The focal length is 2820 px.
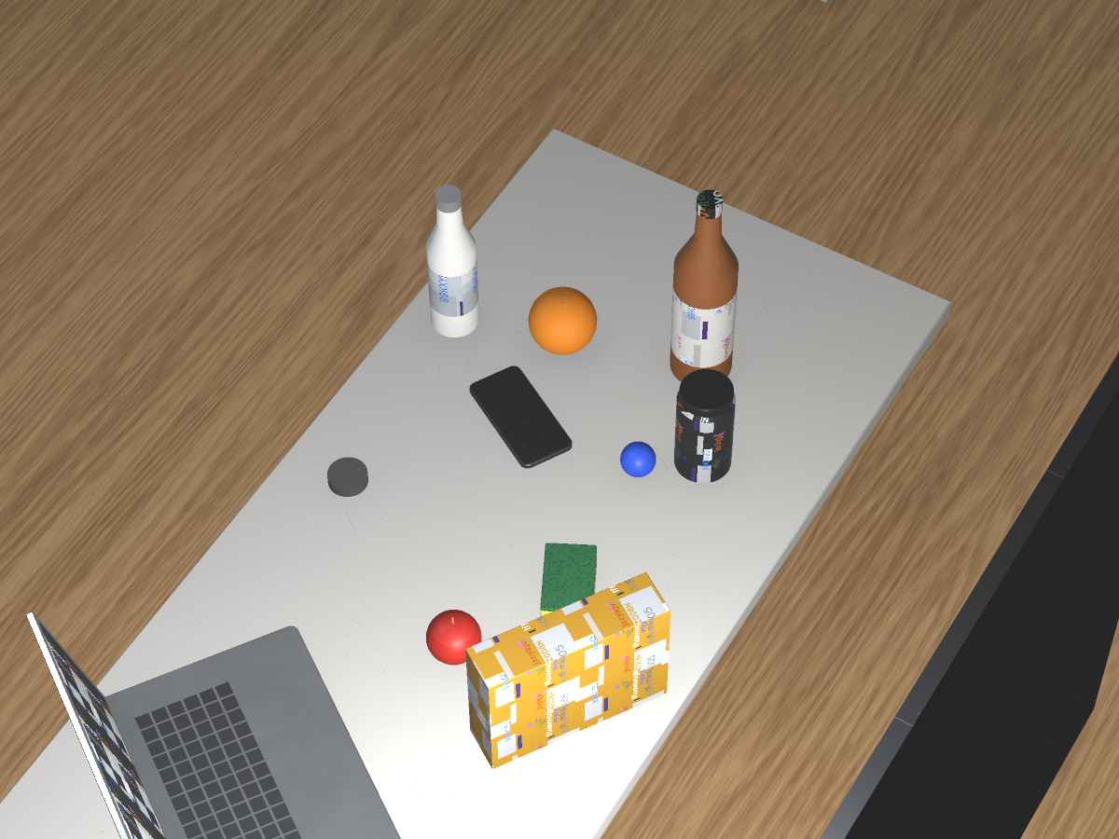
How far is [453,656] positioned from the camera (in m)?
3.157

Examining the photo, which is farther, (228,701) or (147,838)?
(228,701)

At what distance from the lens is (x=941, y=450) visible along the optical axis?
168.47 inches

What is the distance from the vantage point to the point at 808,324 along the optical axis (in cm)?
349.2

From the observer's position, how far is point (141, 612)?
161.75 inches

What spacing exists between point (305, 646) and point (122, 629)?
37.84 inches

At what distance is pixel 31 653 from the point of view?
13.345ft

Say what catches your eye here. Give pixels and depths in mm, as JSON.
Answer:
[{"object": "sponge", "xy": [567, 575], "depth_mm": 3219}, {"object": "cap", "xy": [348, 476], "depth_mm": 3336}]

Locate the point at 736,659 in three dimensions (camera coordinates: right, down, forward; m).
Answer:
(0.254, 0.345, 4.054)

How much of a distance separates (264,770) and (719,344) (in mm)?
754

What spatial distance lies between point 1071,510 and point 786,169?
1677 mm

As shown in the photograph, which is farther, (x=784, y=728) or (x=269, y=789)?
(x=784, y=728)

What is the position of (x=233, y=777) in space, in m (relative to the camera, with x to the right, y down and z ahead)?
(-0.357, 0.393, 3.090)

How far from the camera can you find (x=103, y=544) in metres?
4.182

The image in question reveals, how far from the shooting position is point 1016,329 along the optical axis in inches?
174.10

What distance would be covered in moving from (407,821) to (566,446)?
0.534m

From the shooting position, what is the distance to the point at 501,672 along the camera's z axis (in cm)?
298.8

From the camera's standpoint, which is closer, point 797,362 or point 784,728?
point 797,362
